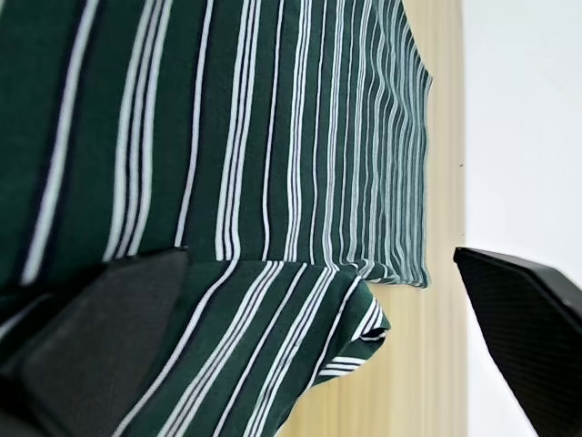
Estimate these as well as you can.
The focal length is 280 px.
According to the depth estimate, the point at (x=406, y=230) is 32.4 centimeters from the camera.
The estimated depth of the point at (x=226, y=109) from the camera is 11.9 centimeters.
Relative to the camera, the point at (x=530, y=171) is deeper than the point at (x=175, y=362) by 41.3 centimeters.
